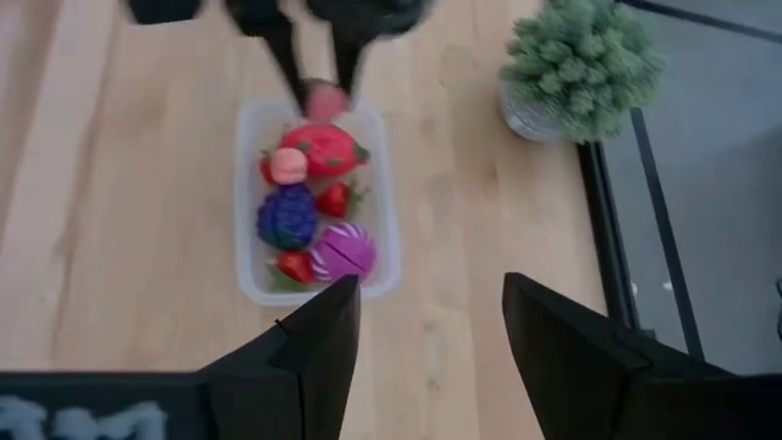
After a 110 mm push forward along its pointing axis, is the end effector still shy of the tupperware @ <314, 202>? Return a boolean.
true
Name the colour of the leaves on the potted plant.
Green
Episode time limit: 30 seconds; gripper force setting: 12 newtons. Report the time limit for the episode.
30 seconds
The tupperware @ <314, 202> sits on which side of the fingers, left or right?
The answer is left.
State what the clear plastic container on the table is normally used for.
It is normally used for storing or holding food and other small items.
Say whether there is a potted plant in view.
Yes, there is.
